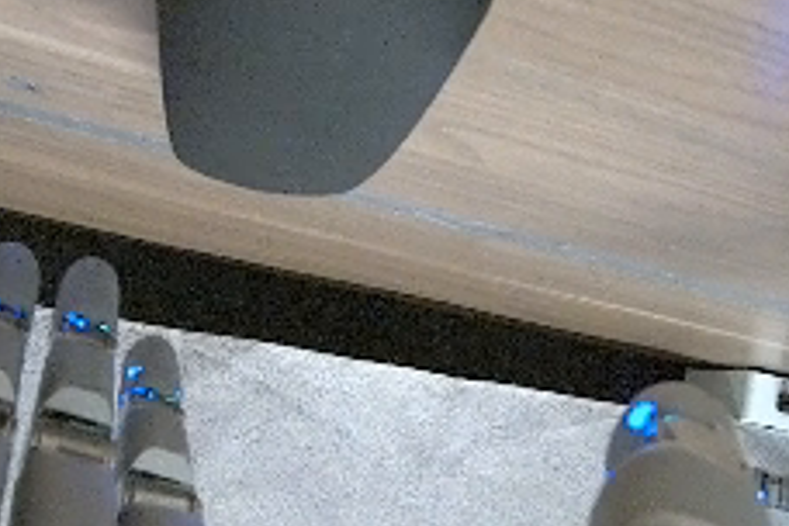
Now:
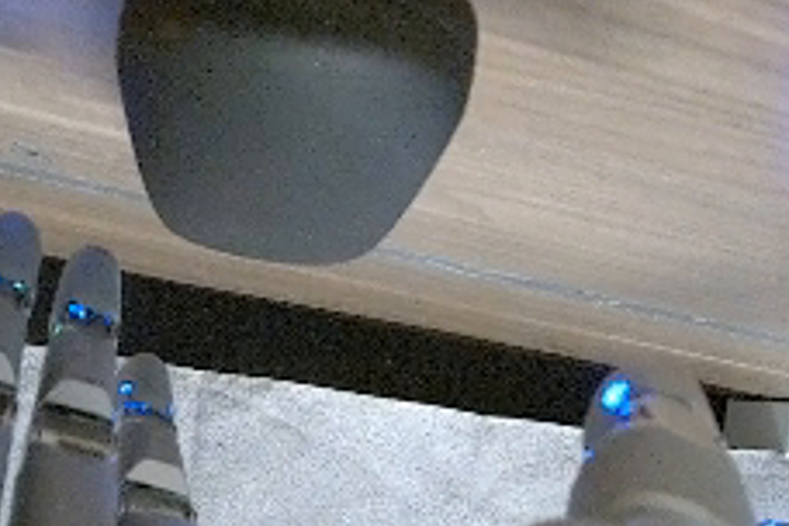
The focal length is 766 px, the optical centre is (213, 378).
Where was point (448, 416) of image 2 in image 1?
[422, 378]
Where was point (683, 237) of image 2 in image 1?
[665, 177]
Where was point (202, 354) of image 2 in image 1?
[186, 316]
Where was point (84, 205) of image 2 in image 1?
[76, 152]
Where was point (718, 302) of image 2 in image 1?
[689, 254]
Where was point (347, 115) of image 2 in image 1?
[380, 0]
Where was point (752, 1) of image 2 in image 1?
out of view
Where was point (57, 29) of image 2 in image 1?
out of view
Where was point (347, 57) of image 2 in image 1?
out of view
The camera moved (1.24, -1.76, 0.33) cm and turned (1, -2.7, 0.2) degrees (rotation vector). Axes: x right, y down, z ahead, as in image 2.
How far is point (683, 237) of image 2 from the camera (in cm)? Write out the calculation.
Same point in image 1: (665, 177)
Lens distortion: small, but non-square pixels can throw off triangulation
Estimated depth: about 26.8 cm
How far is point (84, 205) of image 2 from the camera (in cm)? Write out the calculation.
Same point in image 1: (76, 152)
Lens distortion: small, but non-square pixels can throw off triangulation
Estimated depth: about 37.7 cm
